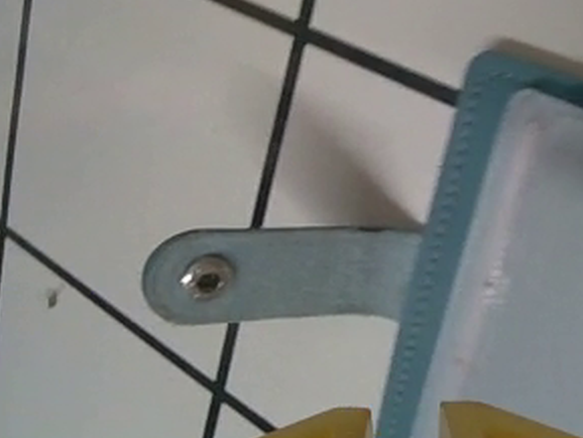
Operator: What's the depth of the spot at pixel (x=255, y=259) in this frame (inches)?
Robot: around 6.3 in
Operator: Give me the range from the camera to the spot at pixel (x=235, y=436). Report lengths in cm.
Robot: around 22.1 cm
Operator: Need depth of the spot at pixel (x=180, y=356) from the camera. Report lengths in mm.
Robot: around 228 mm
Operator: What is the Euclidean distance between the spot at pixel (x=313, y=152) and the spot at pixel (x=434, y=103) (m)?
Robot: around 0.034 m
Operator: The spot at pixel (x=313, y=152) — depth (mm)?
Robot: around 183 mm
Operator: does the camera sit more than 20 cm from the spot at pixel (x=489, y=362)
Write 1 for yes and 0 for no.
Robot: 0
